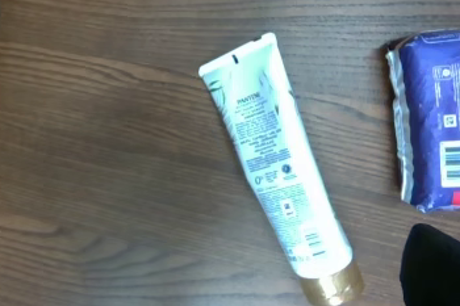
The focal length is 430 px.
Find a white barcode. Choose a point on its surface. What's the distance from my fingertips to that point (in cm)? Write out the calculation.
Where the fingertips would meet: pixel (167, 248), depth ≈ 9.5 cm
White barcode: pixel (454, 147), depth ≈ 29.8 cm
Ahead = object depth - fingertip depth = 29.8 - 9.5 = 20.3 cm
Right of the fingertips ≈ 20.0 cm
Down from the fingertips ≈ 0.2 cm
Straight-line distance = √(ahead² + right² + down²) = √(20.3² + 20.0² + 0.2²) = 28.5 cm
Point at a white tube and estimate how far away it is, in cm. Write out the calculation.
Location: (243, 76)
Edge pixels: (235, 51), (336, 273)
Span in pixels = √((336 - 235)² + (273 - 51)²) = 244 px
Real span ≈ 18.9 cm
Depth = focal length × real span / span in pixels = 430 × 18.9 / 244 = 33.3 cm
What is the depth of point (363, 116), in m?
0.361
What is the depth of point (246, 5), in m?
0.372
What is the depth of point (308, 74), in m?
0.366
